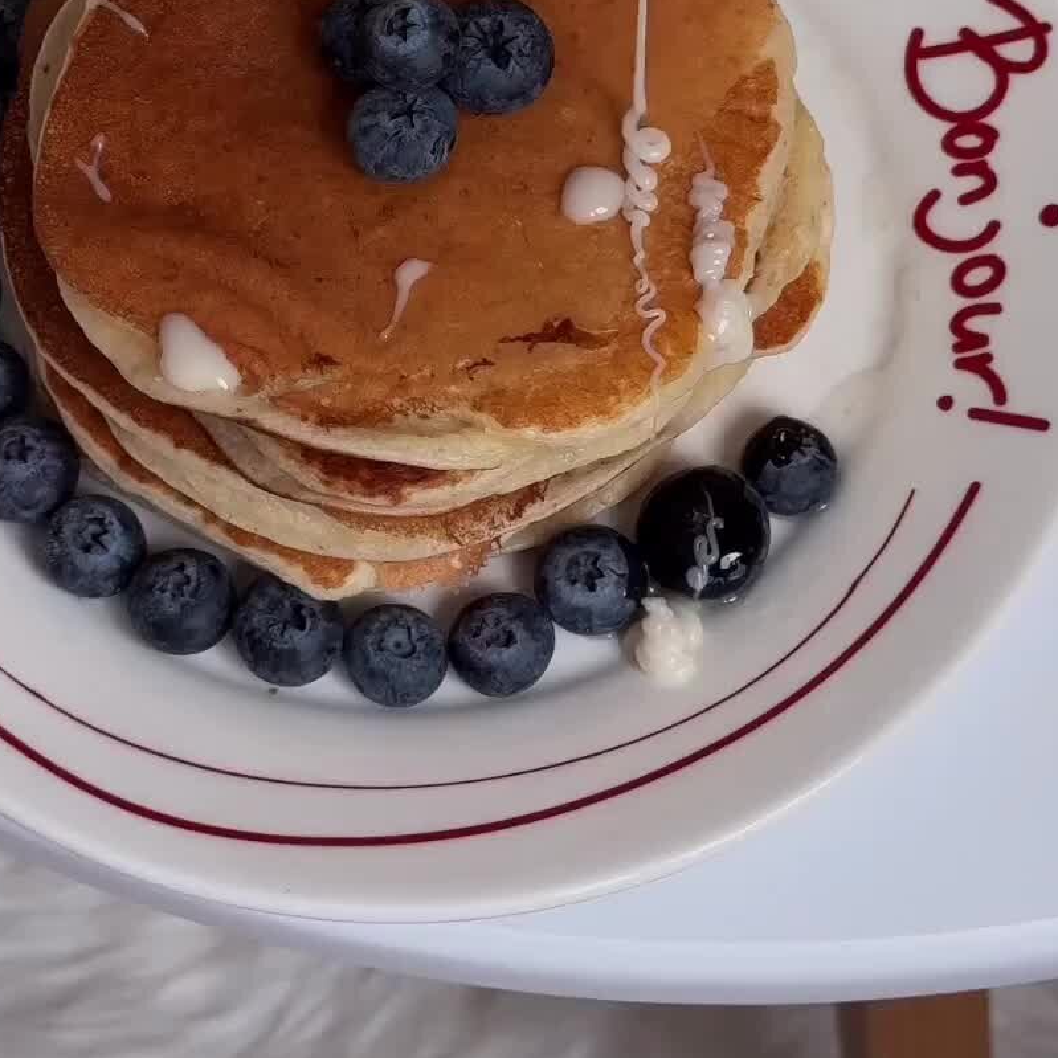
Prompt: i need the depth for the top pancake at (493,212)
Response: Around 57.4 cm.

Prompt: camera to the spot at pixel (665,719) distance pls
Response: Around 56.7 cm.

Prompt: Need depth of the spot at pixel (826,270) from the camera.
Response: Around 60.6 cm.

Prompt: what's the real distance the top pancake at (493,212) to the spot at pixel (826,270)
Response: Around 6.4 cm.

